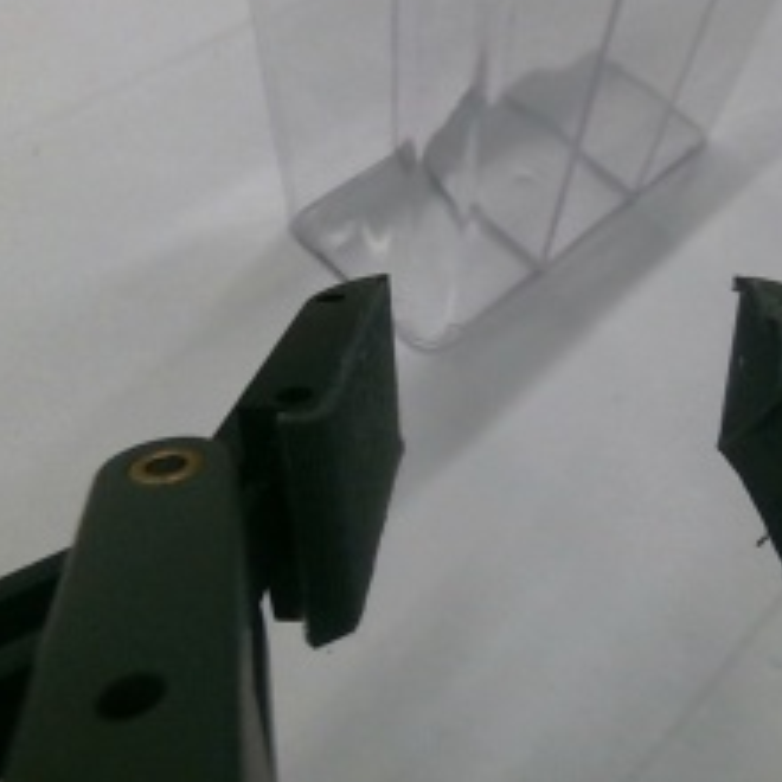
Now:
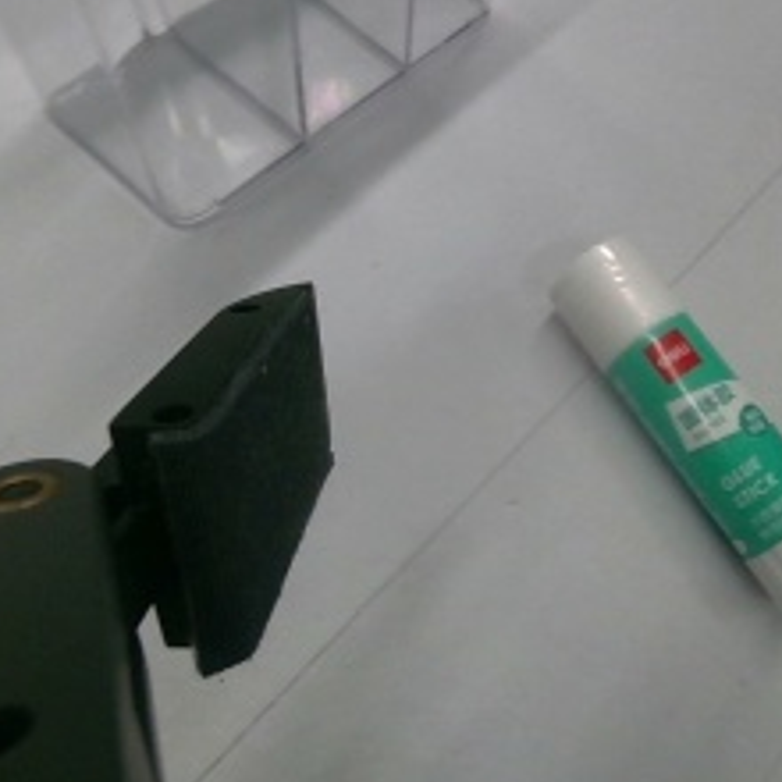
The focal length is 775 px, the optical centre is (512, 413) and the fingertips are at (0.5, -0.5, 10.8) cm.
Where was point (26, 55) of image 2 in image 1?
[288, 166]
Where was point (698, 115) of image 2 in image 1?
out of view
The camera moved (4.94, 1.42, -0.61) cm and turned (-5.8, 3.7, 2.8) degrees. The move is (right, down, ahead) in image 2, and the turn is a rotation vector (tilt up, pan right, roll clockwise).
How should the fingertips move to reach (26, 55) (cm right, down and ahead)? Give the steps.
Same point in image 1: (288, 166)
Lens distortion: small
With the camera's turn undone = (288, 166) rotated by (5.8, -3.7, -2.8) degrees = (208, 83)
Parallax in x = 208 - 26 = 182 px
Pixels from centre = 208 - 512 = -304 px
Depth = (focal length * move right - pixels from centre * move ahead) / parallax = (775 * 4.94 - (-304) * (-0.61)) / 182 = (3828.5 - 185.44) / 182 = 3643.06 / 182 = 20.0 cm
Right of the camera ~ -12.7 cm
Down from the camera ~ -9.4 cm
From the fingertips = (right, down, depth) - fingertips = (-12.7, -9.4, 20.0) - (0.5, -0.5, 10.8) = (-13.2, -8.9, 9.2) cm
Is that point where the fingertips would close? no
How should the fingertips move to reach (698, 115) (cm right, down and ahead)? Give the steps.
Same point in image 1: out of view, so can't triangulate
Depth ~ 24.4 cm
Right of the camera = (x - centre x) * depth / focal length = (698 - 512) * 24.4 / 775 = 5.9 cm
Down from the camera = (y - centre y) * depth / focal length = (115 - 413) * 24.4 / 775 = -9.4 cm
From the fingertips = (right, down, depth) - fingertips = (5.9, -9.4, 24.4) - (0.5, -0.5, 10.8) = (5.4, -8.9, 13.6) cm
Is that point where the fingertips would close? no
